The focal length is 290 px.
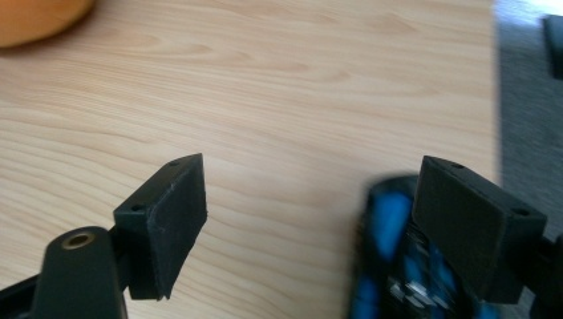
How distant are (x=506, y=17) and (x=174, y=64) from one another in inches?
53.21

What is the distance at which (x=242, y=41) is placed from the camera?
0.805ft

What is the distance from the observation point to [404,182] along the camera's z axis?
0.499 feet

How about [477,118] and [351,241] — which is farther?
[477,118]

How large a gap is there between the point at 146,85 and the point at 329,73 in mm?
145

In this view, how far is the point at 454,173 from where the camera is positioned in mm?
82

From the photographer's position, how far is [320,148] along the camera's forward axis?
0.195 meters

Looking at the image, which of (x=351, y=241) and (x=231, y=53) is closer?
(x=351, y=241)

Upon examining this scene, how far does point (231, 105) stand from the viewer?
215 mm

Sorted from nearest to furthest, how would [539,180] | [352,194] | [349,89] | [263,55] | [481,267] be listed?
[481,267] < [352,194] < [349,89] < [263,55] < [539,180]

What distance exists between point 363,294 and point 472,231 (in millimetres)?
74

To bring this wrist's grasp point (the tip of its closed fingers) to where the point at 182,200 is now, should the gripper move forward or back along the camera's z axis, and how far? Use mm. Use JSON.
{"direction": "back", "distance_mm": 29}

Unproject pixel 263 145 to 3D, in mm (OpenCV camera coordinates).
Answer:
(-12, -9, 199)

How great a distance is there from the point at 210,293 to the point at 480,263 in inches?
5.24

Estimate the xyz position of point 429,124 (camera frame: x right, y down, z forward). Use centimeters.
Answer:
(10.3, -2.4, 19.9)

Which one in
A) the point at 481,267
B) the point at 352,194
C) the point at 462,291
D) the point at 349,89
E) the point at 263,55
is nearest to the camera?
the point at 481,267

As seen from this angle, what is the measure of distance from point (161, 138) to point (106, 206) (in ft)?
0.185

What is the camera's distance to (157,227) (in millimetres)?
69

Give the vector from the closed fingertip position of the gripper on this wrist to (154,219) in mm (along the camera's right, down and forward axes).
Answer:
(-39, 8, -44)

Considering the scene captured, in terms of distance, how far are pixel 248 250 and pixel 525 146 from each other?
1.014 m

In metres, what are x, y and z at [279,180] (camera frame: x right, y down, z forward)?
(-0.001, 0.014, 0.187)

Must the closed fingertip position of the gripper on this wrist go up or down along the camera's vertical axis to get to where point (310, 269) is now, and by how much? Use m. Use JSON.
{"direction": "down", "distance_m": 0.055}

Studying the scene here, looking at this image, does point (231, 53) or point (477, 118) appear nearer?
point (477, 118)

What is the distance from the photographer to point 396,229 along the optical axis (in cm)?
13.8

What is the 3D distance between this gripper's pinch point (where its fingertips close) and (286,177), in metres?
0.075

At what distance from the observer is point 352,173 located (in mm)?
186

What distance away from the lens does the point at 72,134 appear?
21.2cm
